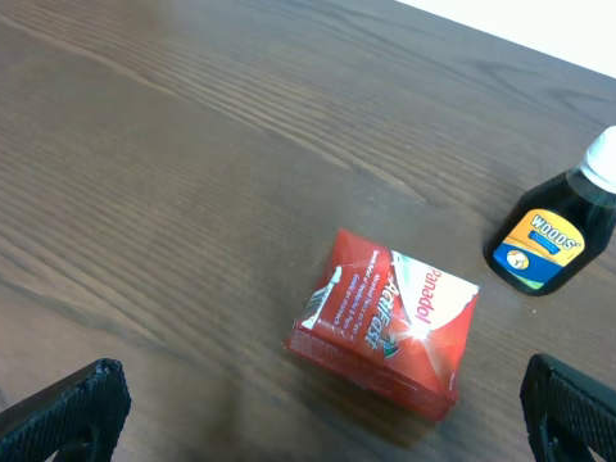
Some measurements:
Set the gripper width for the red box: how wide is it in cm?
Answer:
Approximately 7.8 centimeters
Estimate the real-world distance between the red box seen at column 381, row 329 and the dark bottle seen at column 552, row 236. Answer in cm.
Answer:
Approximately 11.6 centimeters
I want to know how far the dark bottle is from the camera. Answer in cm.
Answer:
Approximately 23.4 centimeters
